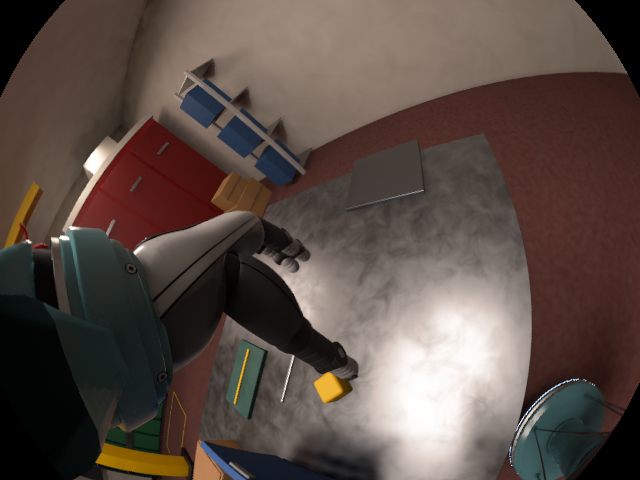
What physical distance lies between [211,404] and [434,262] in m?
1.004

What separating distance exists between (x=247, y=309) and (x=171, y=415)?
4915mm

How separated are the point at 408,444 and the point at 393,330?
0.830ft

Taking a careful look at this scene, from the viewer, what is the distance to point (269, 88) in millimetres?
2278

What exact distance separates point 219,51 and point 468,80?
121.62 inches

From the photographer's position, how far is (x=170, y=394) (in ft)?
8.735

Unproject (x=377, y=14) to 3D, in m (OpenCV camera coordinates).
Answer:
(0.576, -2.258, 1.177)

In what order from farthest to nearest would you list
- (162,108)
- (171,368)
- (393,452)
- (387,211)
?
(162,108), (387,211), (393,452), (171,368)

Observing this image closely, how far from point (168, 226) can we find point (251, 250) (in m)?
3.478

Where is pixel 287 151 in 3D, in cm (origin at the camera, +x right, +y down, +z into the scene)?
(-46.8, -127.3, 283.1)

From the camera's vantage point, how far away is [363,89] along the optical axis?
6.802ft

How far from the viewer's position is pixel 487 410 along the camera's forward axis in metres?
0.191

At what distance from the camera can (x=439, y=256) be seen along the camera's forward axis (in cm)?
40.8

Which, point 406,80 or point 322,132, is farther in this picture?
point 322,132

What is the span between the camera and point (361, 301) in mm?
486

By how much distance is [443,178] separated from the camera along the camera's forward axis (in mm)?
487

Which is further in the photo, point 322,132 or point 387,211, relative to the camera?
point 322,132

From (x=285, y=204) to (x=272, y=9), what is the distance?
2.375 meters

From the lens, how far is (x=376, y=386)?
352 mm

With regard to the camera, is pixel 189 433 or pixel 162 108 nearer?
pixel 189 433

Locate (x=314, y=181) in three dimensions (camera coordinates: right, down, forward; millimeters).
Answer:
(-70, -745, 2616)

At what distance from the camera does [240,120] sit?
2.258m

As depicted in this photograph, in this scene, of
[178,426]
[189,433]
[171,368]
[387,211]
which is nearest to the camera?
[171,368]
